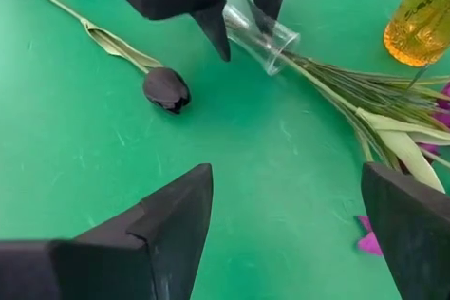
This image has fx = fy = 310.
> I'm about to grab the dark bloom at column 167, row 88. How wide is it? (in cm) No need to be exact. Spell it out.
four centimetres
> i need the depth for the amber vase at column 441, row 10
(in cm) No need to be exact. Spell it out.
twenty-five centimetres
